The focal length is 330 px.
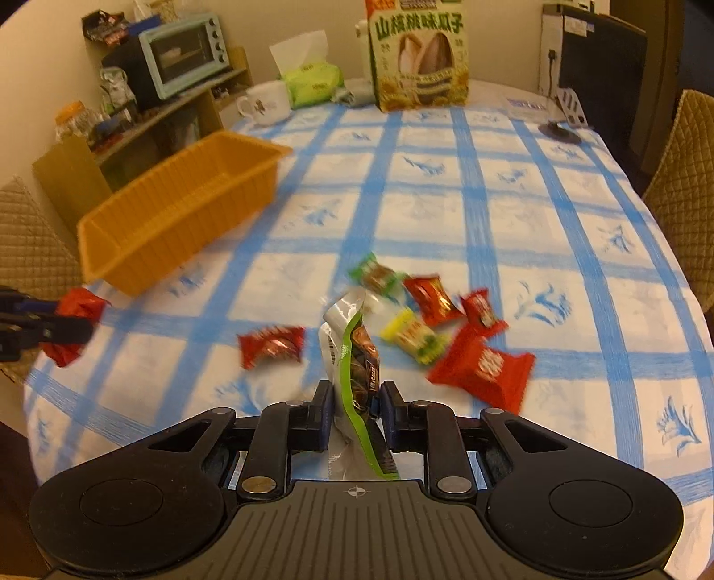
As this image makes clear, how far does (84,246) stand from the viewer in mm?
295

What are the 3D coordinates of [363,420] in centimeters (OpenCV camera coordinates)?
(0.3, 4.2, 12.2)

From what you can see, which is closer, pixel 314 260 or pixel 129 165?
pixel 314 260

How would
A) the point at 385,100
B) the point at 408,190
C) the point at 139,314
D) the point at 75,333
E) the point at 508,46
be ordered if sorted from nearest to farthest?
the point at 75,333 → the point at 139,314 → the point at 408,190 → the point at 385,100 → the point at 508,46

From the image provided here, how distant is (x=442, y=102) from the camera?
557 mm

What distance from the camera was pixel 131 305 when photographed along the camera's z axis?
31.4 centimetres

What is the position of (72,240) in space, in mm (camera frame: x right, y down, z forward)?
(-1040, -251, 875)

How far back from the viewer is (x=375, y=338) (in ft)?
0.829

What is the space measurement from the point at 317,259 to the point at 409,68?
1.477ft

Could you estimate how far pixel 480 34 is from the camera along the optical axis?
841 millimetres

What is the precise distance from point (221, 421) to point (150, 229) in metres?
0.446

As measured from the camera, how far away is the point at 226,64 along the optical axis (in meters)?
1.073

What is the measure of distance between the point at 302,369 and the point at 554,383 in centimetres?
18.7

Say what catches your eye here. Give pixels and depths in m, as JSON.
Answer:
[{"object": "large seed bag", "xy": [419, 53], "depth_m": 0.469}, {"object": "toaster oven", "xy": [185, 53], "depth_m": 0.886}, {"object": "red packet", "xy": [272, 345], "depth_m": 0.243}]

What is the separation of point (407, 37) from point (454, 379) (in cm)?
57.7

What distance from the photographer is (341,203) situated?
1.216 ft

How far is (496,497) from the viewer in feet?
0.168

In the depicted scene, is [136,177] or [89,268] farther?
[136,177]
